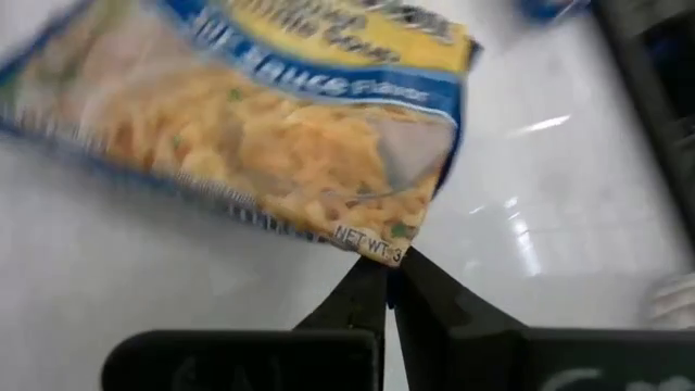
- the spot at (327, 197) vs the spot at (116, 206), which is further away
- the spot at (116, 206)
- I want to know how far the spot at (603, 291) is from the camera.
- about 0.246 metres
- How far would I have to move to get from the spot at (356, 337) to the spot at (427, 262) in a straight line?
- about 0.059 metres
